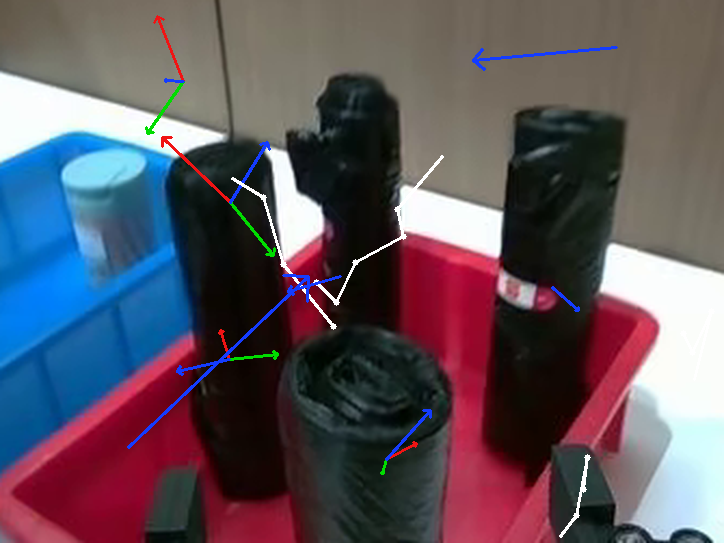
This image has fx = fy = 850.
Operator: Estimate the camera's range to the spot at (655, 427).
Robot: approximately 17.1 in
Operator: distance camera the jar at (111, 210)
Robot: approximately 19.2 in
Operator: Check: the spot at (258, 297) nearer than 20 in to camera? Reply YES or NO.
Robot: YES
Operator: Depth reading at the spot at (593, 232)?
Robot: approximately 13.9 in
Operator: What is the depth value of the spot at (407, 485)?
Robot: approximately 8.4 in
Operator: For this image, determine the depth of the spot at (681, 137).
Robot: approximately 20.3 in
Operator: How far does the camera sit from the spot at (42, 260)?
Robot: approximately 22.1 in
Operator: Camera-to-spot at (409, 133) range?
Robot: approximately 24.7 in
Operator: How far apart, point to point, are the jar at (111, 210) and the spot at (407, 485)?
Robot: approximately 12.9 in
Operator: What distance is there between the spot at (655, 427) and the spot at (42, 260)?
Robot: approximately 15.4 in
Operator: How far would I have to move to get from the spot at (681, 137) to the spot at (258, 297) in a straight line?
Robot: approximately 12.2 in
